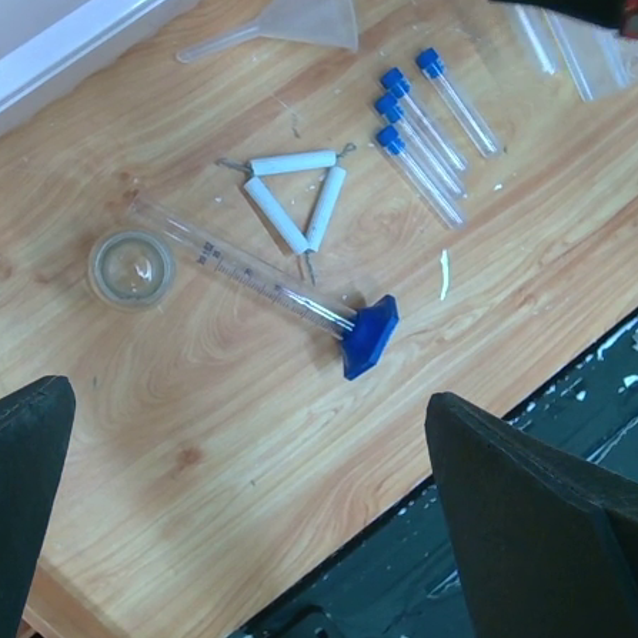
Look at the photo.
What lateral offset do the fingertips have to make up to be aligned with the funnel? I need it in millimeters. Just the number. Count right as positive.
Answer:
30
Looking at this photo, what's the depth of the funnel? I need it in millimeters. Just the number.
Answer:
366
